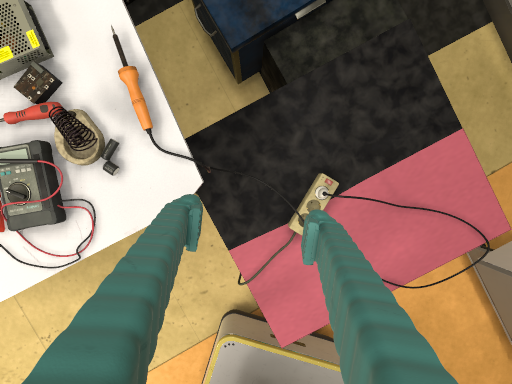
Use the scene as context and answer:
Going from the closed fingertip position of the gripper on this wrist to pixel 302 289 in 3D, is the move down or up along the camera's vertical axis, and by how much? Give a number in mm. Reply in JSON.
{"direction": "down", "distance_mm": 237}

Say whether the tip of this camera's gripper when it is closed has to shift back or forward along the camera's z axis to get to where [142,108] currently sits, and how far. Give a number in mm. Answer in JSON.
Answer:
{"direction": "forward", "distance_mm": 261}

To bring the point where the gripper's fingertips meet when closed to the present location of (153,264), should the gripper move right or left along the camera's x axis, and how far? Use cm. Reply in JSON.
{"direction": "left", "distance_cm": 4.2}

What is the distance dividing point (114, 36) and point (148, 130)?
174mm

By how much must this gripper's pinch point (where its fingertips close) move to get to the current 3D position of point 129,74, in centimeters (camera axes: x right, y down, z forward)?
(-21.8, -24.0, 25.3)

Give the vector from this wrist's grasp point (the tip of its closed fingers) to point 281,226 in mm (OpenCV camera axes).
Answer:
(73, 61, 566)

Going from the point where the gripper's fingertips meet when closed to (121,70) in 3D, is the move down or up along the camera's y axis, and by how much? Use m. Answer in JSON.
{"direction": "up", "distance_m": 0.247}

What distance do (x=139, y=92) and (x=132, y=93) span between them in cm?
1.2

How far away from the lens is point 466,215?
871mm

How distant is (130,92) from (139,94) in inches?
0.62

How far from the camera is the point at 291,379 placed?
3.655ft

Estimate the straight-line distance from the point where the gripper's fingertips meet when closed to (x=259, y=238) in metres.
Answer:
0.576

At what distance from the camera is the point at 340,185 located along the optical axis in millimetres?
862

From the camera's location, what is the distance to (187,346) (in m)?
1.391

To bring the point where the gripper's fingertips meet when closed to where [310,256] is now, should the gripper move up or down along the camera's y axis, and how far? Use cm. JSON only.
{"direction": "down", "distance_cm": 2.1}

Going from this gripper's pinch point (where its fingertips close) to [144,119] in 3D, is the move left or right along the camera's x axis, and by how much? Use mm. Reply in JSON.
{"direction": "left", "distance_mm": 196}

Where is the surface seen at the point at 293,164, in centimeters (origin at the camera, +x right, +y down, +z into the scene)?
(10.2, -7.5, 85.7)

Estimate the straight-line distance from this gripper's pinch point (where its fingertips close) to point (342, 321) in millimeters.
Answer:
170

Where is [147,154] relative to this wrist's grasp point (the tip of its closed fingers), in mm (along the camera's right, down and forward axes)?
(-200, -105, 292)

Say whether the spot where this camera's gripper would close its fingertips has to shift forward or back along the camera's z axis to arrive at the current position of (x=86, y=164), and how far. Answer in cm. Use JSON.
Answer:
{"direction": "forward", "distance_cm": 28.4}
